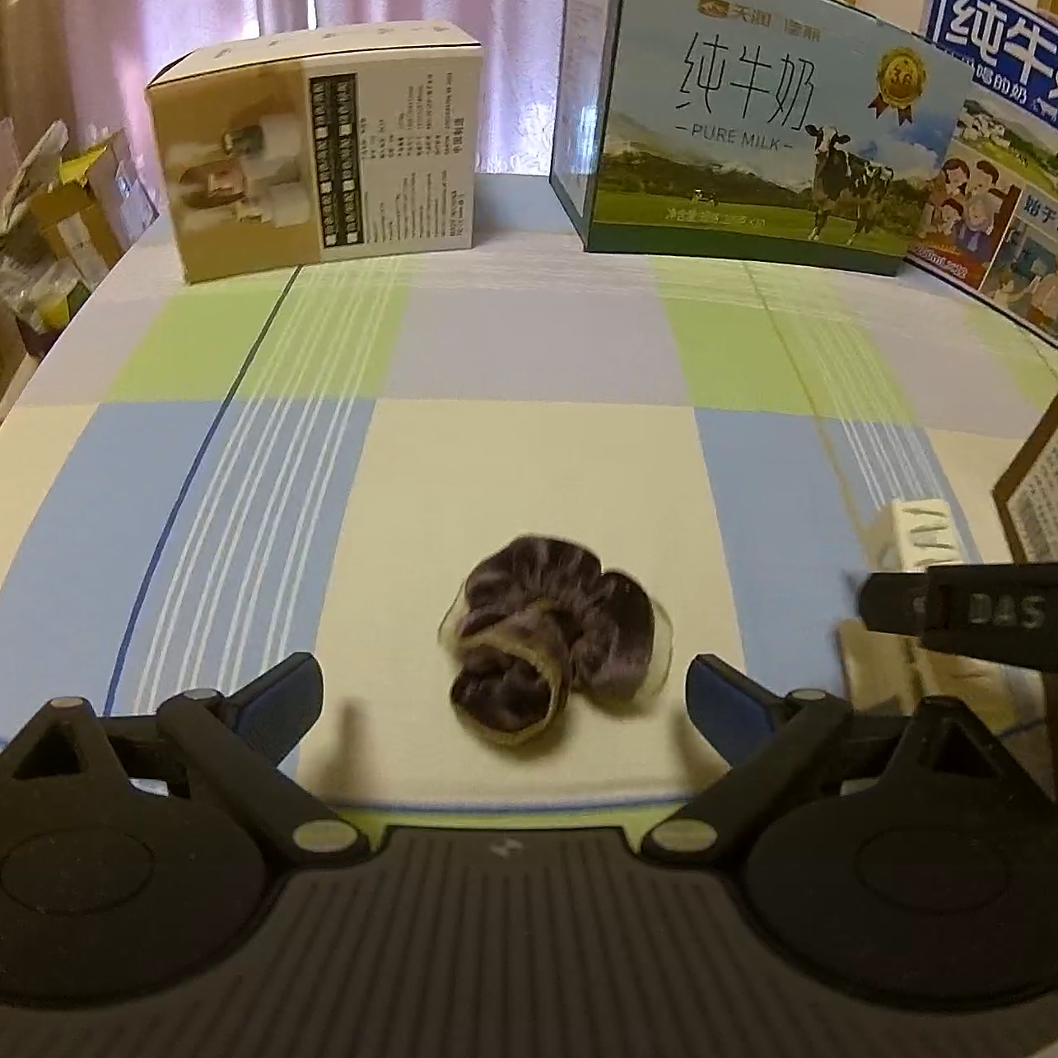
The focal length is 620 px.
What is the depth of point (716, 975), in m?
0.040
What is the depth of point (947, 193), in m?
0.365
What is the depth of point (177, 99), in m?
0.235
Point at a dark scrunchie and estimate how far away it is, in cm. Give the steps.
Pixel: (547, 625)
Edge pixels: (454, 634), (652, 652)
Span in pixels = √((652 − 454)² + (652 − 634)²) = 199 px
Actual span ≈ 5.5 cm
Distance from the camera = focal length × actual span / span in pixels = 620 × 5.5 / 199 = 17.1 cm
